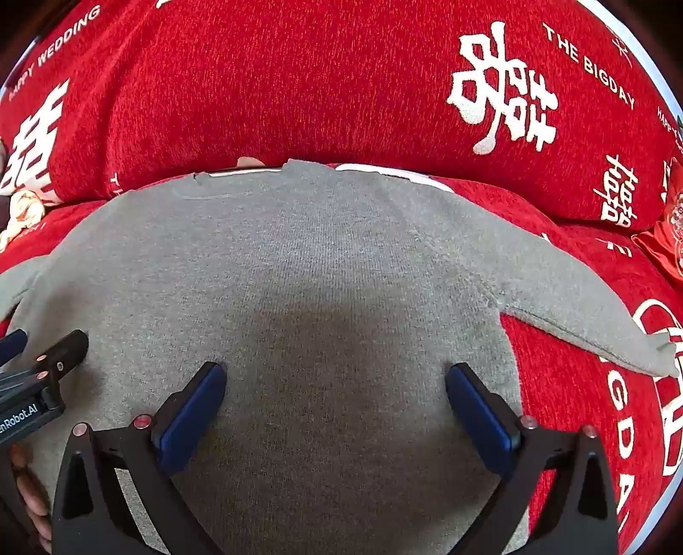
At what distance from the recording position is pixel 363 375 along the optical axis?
11.2cm

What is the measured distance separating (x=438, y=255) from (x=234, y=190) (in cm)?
20.5

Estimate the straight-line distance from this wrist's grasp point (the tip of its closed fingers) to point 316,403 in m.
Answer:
0.03

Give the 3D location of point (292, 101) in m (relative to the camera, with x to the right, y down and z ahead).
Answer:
(-0.047, -0.209, 0.232)

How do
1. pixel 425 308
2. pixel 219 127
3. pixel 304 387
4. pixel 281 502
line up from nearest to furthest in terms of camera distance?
pixel 281 502 < pixel 304 387 < pixel 425 308 < pixel 219 127

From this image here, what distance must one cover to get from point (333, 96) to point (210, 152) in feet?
0.56

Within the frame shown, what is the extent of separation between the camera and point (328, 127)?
10.15 inches

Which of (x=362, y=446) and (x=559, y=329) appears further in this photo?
(x=559, y=329)

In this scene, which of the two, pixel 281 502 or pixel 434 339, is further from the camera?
pixel 434 339

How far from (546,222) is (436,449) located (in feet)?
1.15

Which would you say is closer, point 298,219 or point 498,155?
point 298,219

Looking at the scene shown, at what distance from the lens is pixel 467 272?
156 millimetres

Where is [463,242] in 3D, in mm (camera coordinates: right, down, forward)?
(98, -37, 180)

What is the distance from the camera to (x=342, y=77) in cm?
21.2

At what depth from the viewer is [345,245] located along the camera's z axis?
172mm

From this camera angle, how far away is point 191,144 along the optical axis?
26.5cm

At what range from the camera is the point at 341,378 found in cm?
11.1

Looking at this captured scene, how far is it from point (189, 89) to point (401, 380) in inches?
14.07

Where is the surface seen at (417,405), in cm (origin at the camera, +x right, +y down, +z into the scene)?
(3.5, 4.9, 10.1)

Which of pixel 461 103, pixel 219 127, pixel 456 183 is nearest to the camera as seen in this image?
pixel 461 103

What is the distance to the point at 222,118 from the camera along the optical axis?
0.24 meters

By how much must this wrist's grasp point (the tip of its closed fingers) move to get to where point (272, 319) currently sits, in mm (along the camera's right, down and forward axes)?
(-33, -22, 2)

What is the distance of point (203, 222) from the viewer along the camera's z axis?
197mm

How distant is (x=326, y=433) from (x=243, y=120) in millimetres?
315

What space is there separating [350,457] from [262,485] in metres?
0.04

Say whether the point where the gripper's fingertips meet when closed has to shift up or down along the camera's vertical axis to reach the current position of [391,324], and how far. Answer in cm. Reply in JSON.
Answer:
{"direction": "up", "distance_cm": 2.0}

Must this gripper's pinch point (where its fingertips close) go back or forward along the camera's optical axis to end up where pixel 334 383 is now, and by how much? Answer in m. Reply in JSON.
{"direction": "back", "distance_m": 0.020}
